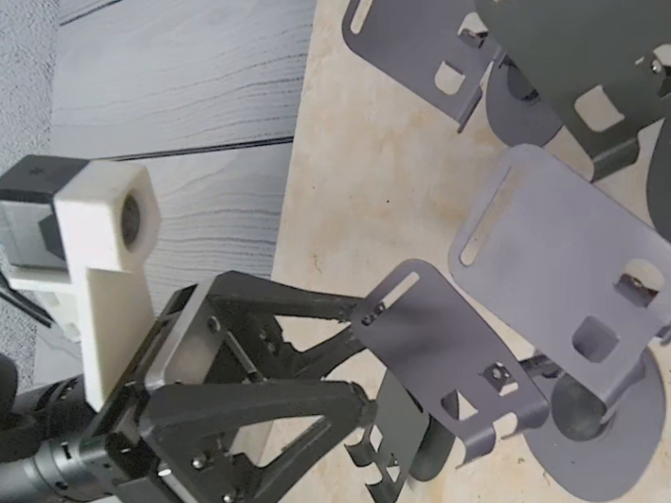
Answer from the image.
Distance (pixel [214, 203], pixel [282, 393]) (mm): 533
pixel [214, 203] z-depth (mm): 751
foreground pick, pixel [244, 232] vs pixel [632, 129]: pixel [632, 129]
